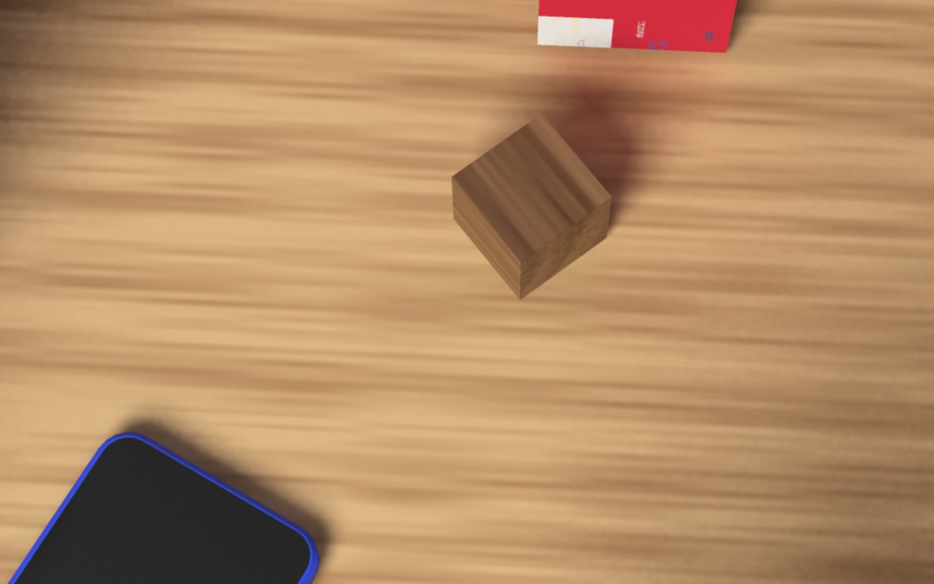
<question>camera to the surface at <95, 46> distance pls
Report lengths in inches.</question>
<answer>About 27.9 inches.</answer>
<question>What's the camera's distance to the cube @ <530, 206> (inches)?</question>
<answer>About 25.9 inches.</answer>
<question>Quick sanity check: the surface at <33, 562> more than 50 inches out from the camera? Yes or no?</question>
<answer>No.</answer>
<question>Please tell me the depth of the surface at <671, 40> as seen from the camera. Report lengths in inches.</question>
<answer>About 27.5 inches.</answer>
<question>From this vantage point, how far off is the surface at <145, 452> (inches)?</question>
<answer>About 25.9 inches.</answer>
